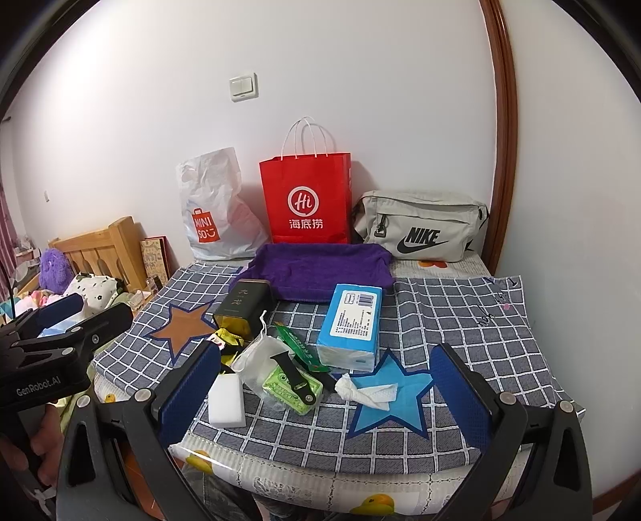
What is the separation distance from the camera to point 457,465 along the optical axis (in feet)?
0.696

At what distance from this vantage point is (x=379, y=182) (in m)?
0.703

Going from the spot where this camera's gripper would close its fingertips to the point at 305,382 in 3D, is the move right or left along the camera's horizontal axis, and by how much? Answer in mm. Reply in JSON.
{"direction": "left", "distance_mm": 31}

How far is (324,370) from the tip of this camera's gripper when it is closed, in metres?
0.268

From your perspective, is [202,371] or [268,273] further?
[268,273]

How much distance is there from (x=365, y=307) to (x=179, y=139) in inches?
33.14

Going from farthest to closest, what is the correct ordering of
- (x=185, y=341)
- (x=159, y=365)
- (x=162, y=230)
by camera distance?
(x=162, y=230), (x=185, y=341), (x=159, y=365)

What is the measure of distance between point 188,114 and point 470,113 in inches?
36.17

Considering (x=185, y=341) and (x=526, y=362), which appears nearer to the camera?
(x=526, y=362)

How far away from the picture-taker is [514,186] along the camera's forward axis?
567 millimetres

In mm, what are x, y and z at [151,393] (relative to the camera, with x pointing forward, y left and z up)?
(61, 60, -41)

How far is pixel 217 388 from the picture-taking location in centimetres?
31.2

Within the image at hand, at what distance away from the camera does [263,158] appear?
702 millimetres

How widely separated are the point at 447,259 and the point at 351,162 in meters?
0.395

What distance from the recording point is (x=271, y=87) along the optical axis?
1.886ft

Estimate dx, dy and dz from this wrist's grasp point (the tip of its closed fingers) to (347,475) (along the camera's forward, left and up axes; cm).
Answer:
(10.2, -2.6, -21.8)

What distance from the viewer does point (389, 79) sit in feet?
1.730

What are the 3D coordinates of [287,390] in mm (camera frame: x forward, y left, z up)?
(317, 54, -165)

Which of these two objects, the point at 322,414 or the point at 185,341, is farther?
the point at 185,341

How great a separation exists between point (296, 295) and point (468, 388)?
45.9 cm

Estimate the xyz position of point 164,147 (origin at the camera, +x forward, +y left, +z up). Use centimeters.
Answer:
(69.3, 60.5, 47.1)

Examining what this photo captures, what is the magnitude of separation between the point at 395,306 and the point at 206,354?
0.457 m

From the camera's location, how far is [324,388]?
13.73 inches

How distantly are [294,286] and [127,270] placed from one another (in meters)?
0.927

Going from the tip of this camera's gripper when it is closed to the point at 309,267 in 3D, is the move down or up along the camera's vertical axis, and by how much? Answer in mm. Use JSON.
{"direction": "up", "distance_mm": 50}

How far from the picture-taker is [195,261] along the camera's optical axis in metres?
0.715

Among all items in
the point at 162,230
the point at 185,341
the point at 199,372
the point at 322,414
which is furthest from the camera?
the point at 162,230
